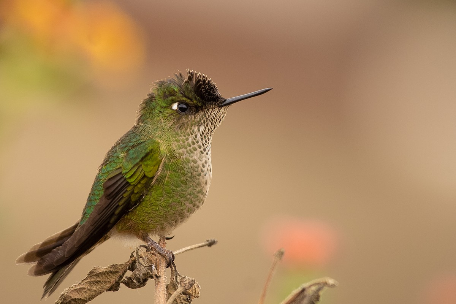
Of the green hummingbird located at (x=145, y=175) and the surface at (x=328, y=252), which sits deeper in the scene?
The surface at (x=328, y=252).
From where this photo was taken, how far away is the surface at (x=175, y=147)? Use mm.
About 229 millimetres.
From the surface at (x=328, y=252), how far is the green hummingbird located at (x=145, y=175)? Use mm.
About 116 millimetres.
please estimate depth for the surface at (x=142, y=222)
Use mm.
About 222 millimetres.
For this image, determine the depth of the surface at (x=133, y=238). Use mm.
About 226 millimetres.
